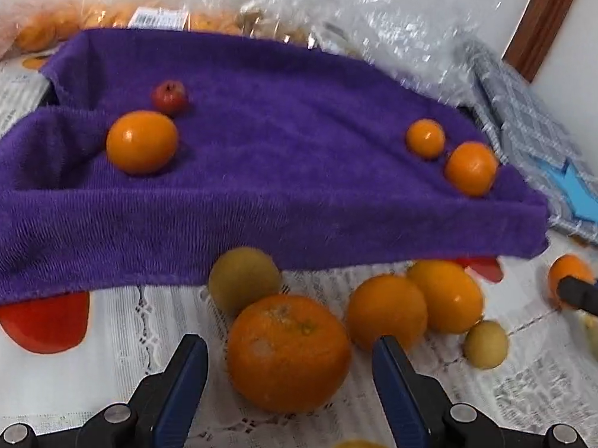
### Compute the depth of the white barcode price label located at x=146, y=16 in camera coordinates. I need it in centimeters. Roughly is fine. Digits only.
28

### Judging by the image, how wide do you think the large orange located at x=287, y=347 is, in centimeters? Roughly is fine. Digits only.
4

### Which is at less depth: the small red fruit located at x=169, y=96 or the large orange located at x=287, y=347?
large orange

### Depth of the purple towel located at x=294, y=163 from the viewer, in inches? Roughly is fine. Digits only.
8

